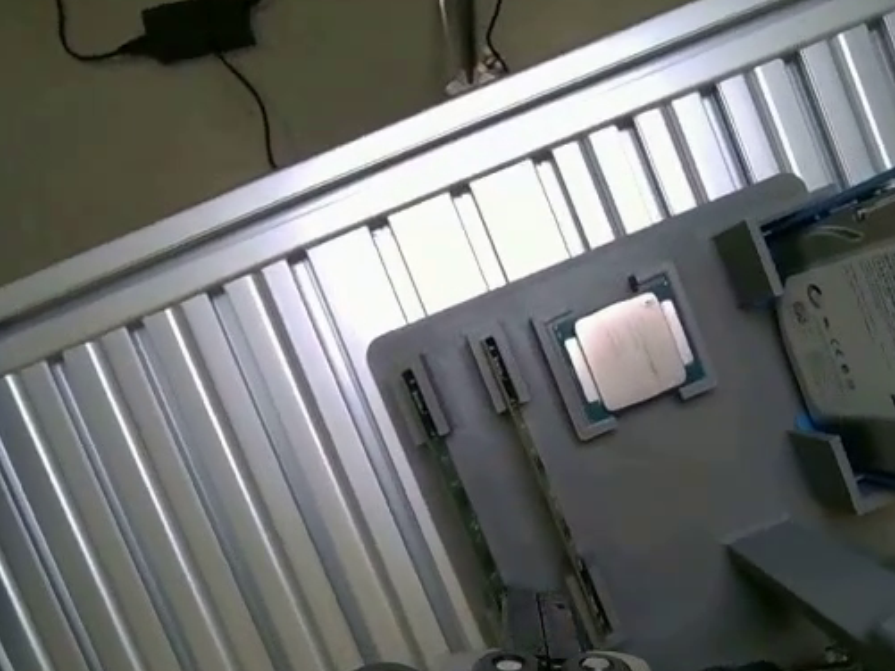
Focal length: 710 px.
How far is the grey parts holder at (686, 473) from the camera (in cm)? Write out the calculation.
Real size ≈ 16.8 cm
Edge pixels: (449, 552), (800, 413)
Size in pixels = √((800 - 449)² + (552 - 413)²) = 378 px
Depth = focal length · real size / size in pixels = 710 · 16.8 / 378 = 31.6 cm
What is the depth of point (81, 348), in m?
0.318
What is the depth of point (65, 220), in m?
1.156
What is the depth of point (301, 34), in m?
1.135
